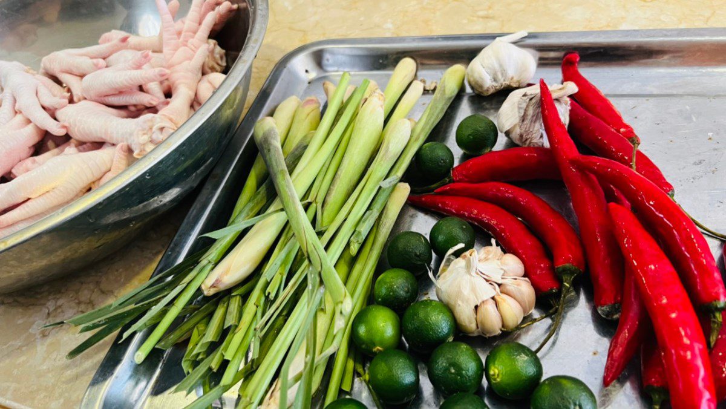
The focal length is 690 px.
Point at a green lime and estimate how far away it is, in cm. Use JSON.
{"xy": [512, 370], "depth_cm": 32.4}
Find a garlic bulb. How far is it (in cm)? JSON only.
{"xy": [484, 290], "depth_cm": 35.3}
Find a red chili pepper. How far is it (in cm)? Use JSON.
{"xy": [587, 213], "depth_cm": 37.8}
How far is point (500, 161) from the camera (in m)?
0.426
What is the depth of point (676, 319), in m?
0.316
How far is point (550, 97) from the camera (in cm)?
41.9
